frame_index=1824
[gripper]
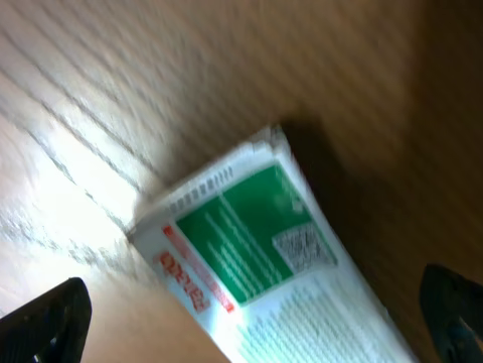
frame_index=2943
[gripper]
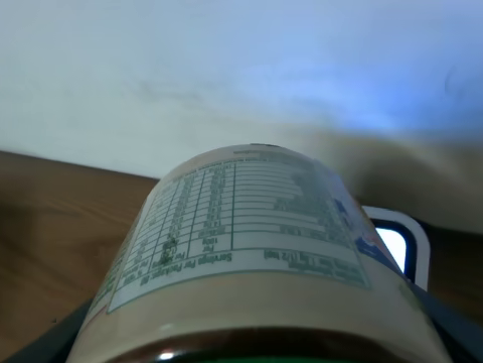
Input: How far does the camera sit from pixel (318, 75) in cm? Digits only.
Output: 17.2
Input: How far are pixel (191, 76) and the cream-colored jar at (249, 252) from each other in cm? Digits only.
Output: 17.7
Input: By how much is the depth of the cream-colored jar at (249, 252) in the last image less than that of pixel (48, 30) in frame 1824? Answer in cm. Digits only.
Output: 3.9
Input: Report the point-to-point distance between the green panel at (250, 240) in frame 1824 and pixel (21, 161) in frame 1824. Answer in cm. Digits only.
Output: 8.1
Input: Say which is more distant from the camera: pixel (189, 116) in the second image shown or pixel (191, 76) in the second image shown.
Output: pixel (189, 116) in the second image shown
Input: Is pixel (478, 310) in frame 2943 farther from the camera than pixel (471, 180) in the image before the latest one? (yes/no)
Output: yes
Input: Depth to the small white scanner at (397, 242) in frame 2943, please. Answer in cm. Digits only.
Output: 20.2
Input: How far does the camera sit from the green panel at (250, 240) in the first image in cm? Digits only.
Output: 9.0
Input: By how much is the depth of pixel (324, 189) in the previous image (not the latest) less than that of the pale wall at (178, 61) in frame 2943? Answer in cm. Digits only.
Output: 9.5
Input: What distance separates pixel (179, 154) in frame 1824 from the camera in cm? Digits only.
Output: 10.7
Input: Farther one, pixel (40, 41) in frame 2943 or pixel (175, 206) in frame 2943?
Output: pixel (40, 41) in frame 2943
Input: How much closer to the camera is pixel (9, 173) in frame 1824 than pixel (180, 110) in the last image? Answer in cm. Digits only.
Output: 14.1
